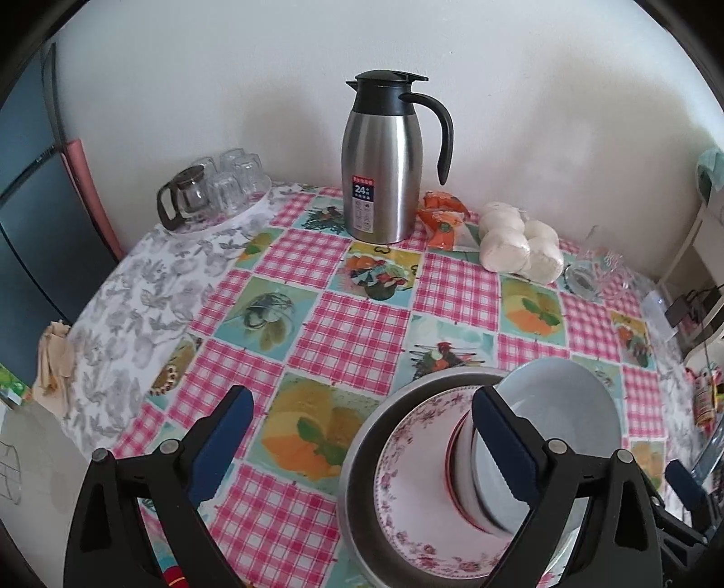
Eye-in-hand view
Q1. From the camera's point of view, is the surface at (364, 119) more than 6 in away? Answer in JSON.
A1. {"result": true}

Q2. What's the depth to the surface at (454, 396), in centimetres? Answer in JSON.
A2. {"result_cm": 23.8}

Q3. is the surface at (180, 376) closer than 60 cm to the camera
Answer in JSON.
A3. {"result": true}

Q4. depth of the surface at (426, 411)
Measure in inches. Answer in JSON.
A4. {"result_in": 9.1}

